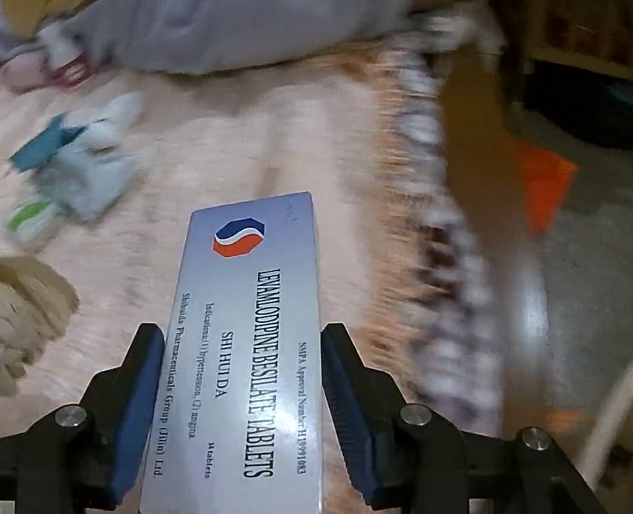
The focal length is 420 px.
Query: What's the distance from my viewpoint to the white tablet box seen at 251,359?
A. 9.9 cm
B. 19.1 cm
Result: A
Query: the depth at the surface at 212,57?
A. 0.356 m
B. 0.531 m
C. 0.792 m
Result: A
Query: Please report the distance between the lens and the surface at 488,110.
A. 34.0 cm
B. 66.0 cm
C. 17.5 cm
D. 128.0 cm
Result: A
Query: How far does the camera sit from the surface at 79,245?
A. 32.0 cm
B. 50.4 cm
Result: A
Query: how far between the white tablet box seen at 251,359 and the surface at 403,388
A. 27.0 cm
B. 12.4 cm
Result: B
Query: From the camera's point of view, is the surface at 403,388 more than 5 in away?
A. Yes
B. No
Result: A
